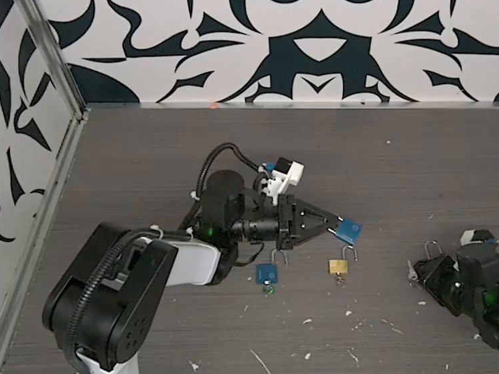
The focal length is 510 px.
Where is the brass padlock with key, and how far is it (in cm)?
(338, 269), 96.5 cm
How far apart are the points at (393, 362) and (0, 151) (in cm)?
82.6
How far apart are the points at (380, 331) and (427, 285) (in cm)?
12.9
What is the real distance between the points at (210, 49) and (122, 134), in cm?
30.5
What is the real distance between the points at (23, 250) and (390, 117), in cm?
88.2
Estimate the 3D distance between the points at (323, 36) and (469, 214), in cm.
50.1
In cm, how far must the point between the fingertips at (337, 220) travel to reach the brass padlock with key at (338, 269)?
16.4
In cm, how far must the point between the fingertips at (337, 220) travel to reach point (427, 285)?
18.5
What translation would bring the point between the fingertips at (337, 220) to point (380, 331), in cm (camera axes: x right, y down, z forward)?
8.1, 20.2, 5.5
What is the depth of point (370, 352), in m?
0.870
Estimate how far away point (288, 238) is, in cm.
81.9
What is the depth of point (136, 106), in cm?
128.1
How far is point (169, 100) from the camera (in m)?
1.281
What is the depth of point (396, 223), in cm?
104.3
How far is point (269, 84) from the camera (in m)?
1.238
